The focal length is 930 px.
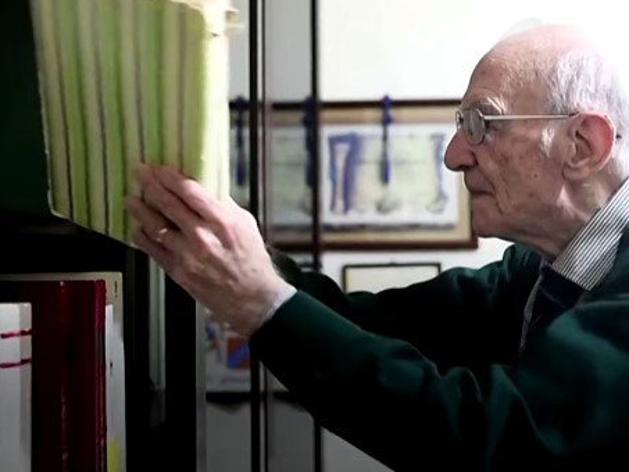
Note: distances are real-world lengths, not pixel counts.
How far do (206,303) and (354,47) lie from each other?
128 cm

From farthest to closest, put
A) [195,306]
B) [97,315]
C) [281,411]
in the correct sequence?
[281,411] → [195,306] → [97,315]

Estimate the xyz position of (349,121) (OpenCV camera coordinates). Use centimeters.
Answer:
(8, -26, 215)

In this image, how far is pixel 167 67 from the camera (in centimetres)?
85

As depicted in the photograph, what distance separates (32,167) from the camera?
1.08 m

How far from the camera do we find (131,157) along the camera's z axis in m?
0.89

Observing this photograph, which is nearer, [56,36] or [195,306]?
[56,36]

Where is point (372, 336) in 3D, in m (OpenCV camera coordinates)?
(0.06, 0.11, 1.03)

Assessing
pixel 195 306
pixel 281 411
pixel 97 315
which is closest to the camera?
pixel 97 315

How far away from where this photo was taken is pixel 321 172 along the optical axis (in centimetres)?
216

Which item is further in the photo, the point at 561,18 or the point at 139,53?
the point at 561,18

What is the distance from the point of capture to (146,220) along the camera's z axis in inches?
36.4

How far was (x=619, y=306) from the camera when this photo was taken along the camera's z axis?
1.01m

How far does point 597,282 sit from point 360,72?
110 cm

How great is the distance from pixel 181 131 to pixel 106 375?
15.2 inches

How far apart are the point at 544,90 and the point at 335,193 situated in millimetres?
1013

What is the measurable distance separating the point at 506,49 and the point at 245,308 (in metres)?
0.51

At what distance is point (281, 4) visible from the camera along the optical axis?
6.07ft

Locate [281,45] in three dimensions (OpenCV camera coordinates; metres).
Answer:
(-0.07, -0.38, 1.85)

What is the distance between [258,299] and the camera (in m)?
1.01

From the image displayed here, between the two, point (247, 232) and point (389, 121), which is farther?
point (389, 121)

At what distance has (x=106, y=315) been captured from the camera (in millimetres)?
1138

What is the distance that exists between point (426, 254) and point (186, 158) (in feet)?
4.32
